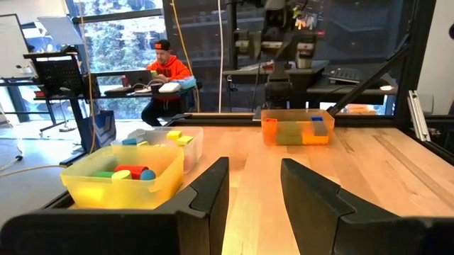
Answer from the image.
1. In the wrist camera image, does the orange bin at column 301, row 127 need to be moved right or left to be at the blue block at column 149, row 173?
1) right 2) left
2
2. If the robot picked up the blue block at column 149, row 173 and carried it over to the orange bin at column 301, row 127, would it move up or down in the image?
1) up 2) down
1
3. If the gripper fingers can only open to 5 inches, is the orange bin at column 301, row 127 too wide to fit between them?
1) No 2) Yes
2
